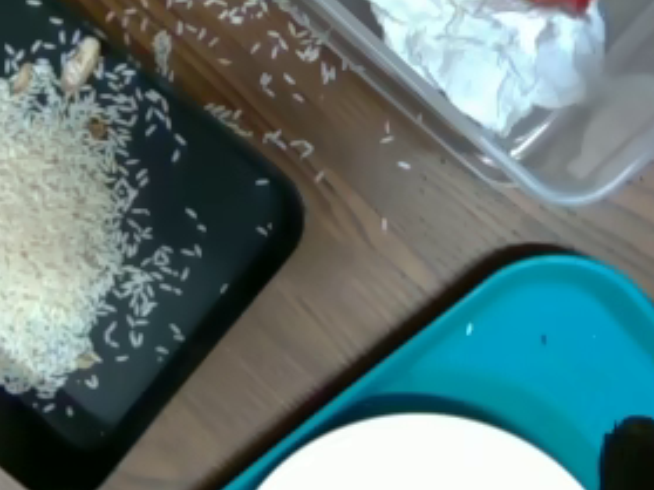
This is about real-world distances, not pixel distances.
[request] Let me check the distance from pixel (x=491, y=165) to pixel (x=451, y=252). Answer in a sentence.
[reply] Pixel (x=451, y=252) lies at a distance from pixel (x=491, y=165) of about 4.5 cm.
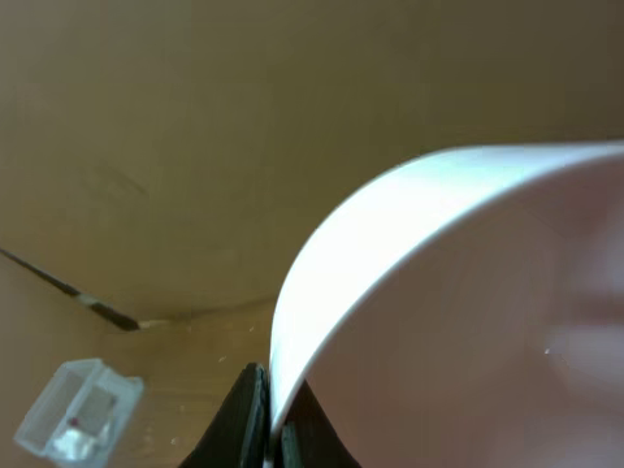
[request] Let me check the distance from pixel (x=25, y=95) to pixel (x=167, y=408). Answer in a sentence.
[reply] Pixel (x=167, y=408) lies at a distance from pixel (x=25, y=95) of about 50.0 cm.
